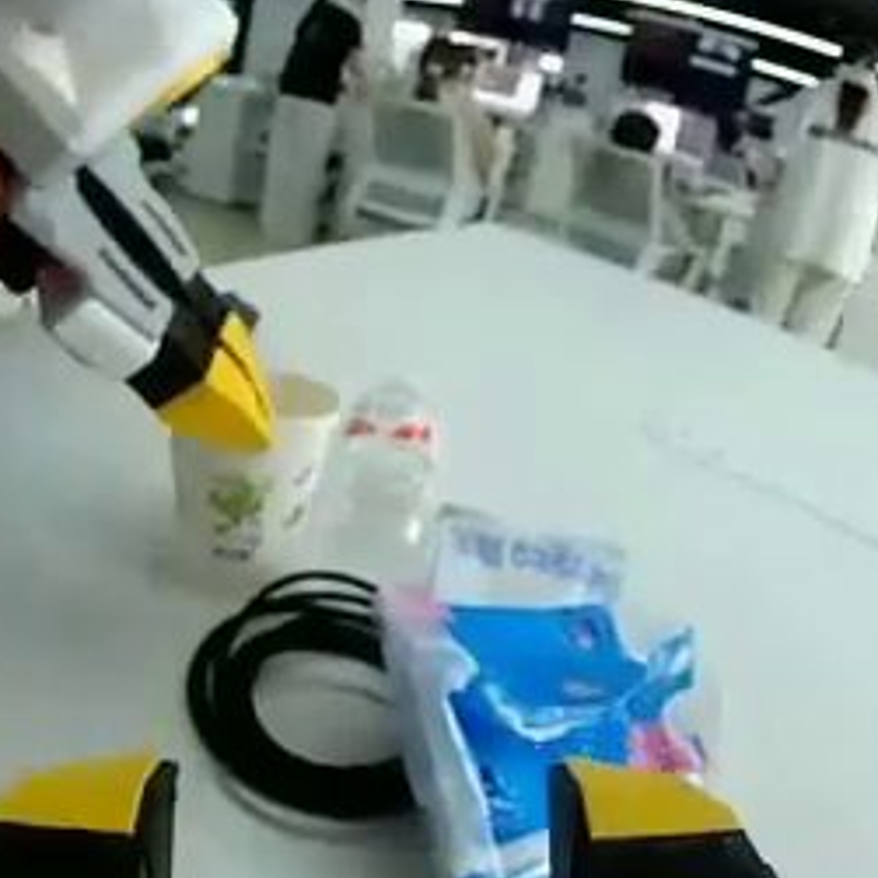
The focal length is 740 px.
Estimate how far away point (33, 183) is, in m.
0.19
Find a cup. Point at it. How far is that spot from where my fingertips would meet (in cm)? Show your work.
Where the fingertips would meet: pixel (408, 715), depth ≈ 12.8 cm
Cup: pixel (246, 501), depth ≈ 29.2 cm
Ahead = object depth - fingertip depth = 29.2 - 12.8 = 16.4 cm
Right of the fingertips ≈ -5.1 cm
Down from the fingertips ≈ -2.0 cm
Total distance = sqrt(ahead^2 + right^2 + down^2) = sqrt(16.4^2 + (-5.1)^2 + (-2.0)^2) = 17.3 cm
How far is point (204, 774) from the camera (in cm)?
23.3
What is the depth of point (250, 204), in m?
4.10
